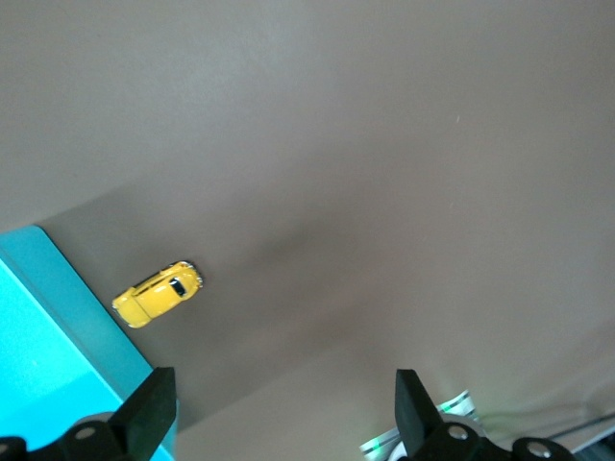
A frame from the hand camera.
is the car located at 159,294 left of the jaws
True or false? True
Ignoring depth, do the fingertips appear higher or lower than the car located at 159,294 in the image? In the image, the fingertips appear lower than the car located at 159,294.
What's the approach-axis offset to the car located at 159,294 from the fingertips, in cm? I'd say 27.8 centimetres.
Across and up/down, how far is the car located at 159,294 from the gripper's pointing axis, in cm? You'd move 17.2 centimetres left and 3.4 centimetres down.
